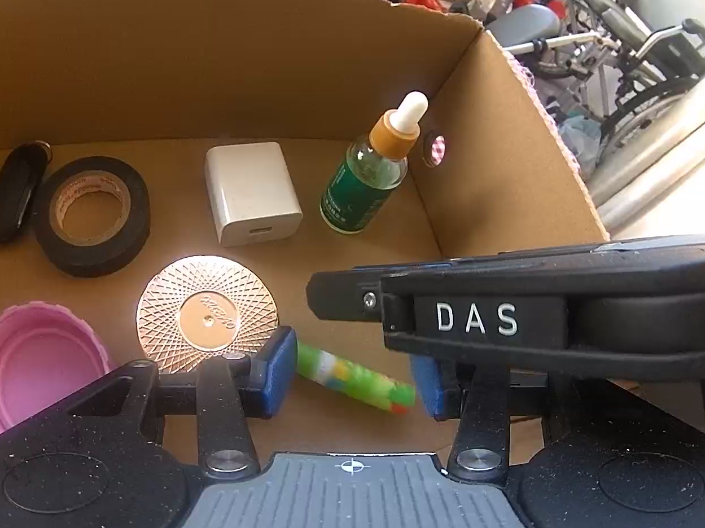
The small white rectangular plastic block has a width of 46 millimetres.
The pink round ridged plastic lid lies at roughly 146 millimetres from the camera.
